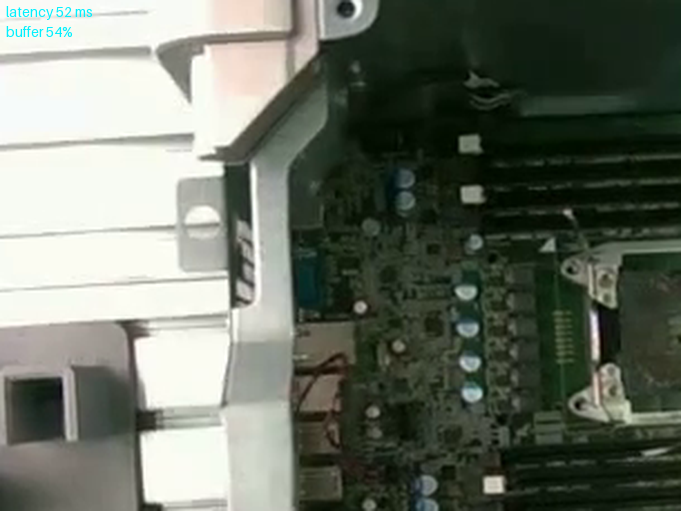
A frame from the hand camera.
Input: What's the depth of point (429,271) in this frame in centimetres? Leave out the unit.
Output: 36.3
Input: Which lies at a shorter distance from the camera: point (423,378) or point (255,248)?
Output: point (255,248)
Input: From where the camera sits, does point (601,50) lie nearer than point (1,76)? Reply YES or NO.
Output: YES
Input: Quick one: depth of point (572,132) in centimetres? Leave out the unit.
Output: 36.7
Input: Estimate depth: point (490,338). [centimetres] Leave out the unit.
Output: 35.7
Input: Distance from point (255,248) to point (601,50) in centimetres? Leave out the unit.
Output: 14.3
